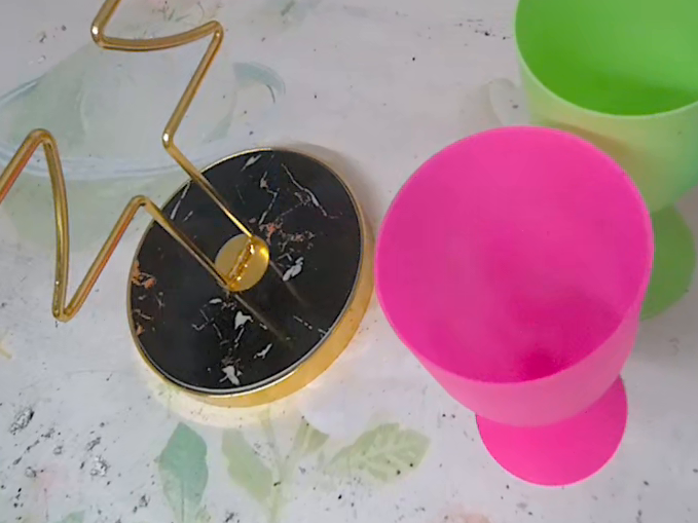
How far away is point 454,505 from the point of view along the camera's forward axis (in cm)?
34.0

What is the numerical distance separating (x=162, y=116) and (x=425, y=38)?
200 mm

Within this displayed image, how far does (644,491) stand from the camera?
31.5cm

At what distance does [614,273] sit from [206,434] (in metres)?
0.255

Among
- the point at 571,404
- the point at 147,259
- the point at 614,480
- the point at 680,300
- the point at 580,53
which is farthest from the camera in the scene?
the point at 147,259

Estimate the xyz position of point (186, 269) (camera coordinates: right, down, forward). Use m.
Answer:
(-0.098, 0.006, 0.429)

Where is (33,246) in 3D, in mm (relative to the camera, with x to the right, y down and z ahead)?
(-223, -9, 508)

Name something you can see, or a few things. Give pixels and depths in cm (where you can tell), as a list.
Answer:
- rack (248, 277): 41.3 cm
- pink glass (515, 277)

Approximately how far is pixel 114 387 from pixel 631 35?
343 mm

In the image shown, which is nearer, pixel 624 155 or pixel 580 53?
pixel 624 155

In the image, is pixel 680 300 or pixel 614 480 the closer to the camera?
pixel 614 480

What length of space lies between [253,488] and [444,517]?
4.19 inches

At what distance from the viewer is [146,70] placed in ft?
1.806

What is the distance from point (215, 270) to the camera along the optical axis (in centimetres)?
39.4

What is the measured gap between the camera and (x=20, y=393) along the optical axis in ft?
1.494

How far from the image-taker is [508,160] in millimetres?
232

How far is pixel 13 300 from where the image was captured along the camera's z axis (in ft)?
1.613

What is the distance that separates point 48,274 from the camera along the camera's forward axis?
492 mm
